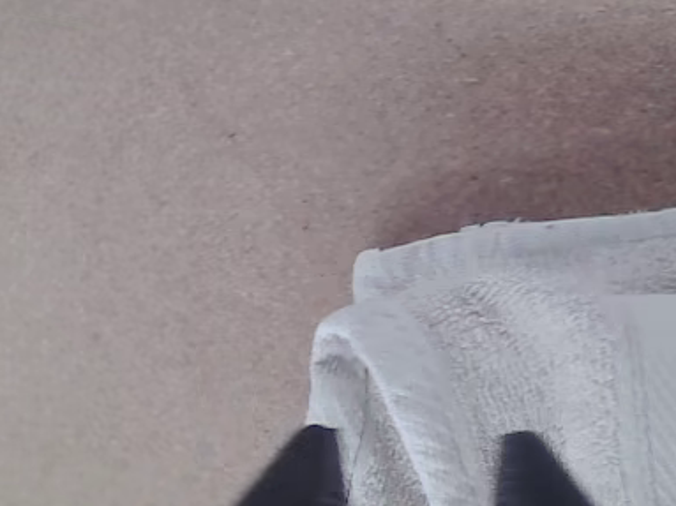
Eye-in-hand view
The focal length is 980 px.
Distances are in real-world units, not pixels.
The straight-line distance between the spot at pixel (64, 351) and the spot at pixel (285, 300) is 3.8 inches.
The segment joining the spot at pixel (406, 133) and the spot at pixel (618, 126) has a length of 2.4 inches.
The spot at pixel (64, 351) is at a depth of 13.4 inches.
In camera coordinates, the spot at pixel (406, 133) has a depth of 11.0 inches.
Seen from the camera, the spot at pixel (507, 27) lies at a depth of 10.4 inches.
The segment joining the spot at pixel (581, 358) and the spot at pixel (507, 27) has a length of 4.0 inches.
